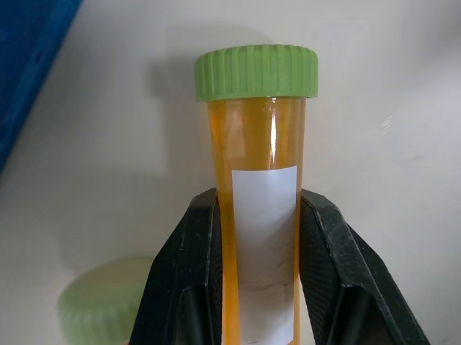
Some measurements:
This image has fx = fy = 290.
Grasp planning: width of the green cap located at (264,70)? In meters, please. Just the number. 0.012
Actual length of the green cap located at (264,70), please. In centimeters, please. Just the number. 3.4
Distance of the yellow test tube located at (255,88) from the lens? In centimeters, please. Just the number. 7.0
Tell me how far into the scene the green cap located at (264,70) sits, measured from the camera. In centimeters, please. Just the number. 7.0
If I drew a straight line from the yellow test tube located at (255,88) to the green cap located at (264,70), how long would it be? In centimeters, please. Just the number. 0.5
